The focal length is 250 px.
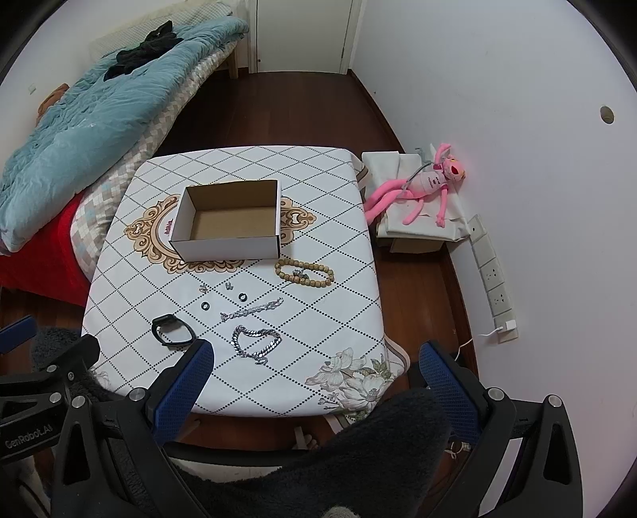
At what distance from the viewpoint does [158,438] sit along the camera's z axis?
5.4 centimetres

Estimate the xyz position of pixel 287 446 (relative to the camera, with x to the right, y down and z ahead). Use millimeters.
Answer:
(-93, 565, 641)

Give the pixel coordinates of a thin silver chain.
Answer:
(251, 310)

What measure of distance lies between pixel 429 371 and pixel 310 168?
513 millimetres

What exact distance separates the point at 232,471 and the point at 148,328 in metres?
0.28

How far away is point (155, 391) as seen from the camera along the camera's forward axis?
0.07m

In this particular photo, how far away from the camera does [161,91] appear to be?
54.2 centimetres

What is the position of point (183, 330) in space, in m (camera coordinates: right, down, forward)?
(-0.216, 0.097, 0.350)

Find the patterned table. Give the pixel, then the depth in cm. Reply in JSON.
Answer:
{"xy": [330, 303], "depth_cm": 39.6}

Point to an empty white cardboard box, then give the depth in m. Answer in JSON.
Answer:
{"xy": [229, 221], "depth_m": 0.442}

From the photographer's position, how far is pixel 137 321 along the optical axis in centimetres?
34.3

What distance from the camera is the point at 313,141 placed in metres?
1.26

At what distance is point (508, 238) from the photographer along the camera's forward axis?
58.2cm

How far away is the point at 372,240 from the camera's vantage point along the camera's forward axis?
0.96 metres

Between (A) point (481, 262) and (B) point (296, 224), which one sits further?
(A) point (481, 262)

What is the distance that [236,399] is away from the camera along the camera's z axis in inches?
12.44

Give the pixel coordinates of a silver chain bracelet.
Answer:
(256, 341)

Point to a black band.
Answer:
(173, 332)

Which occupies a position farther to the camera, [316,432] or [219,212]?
[316,432]

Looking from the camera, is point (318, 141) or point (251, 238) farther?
point (318, 141)

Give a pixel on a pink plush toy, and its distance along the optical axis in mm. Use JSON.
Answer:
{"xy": [421, 187], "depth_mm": 831}

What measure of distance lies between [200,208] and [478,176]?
0.85 meters

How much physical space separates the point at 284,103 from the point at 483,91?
1.36 m
